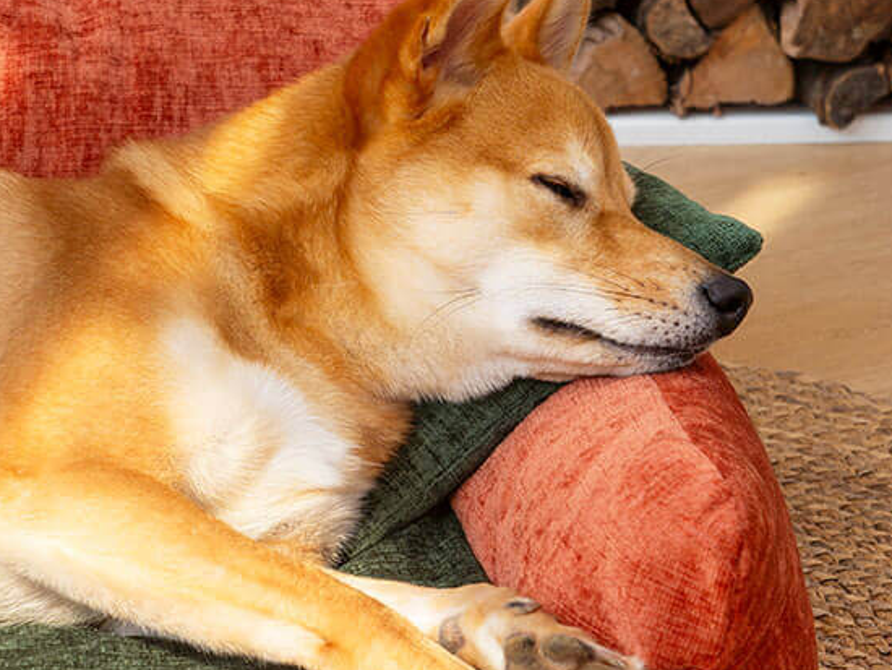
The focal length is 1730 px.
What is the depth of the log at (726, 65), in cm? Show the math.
Edges: (672, 87), (795, 87)
Physical span ≈ 31.3 cm
Span in pixels = 795 − 672 = 123 px
Distance = focal length × physical span / span in pixels = 1730 × 31.3 / 123 = 440.2 cm
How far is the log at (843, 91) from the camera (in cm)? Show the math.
Edges: (799, 94), (890, 94)
Physical span ≈ 23.2 cm
Span in pixels = 890 − 799 = 91 px
Distance = focal length × physical span / span in pixels = 1730 × 23.2 / 91 = 441.1 cm
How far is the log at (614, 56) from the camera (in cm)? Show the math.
Edges: (618, 13), (618, 111)
Physical span ≈ 24.6 cm
Span in pixels = 111 − 13 = 98 px
Distance = focal length × physical span / span in pixels = 1730 × 24.6 / 98 = 434.3 cm
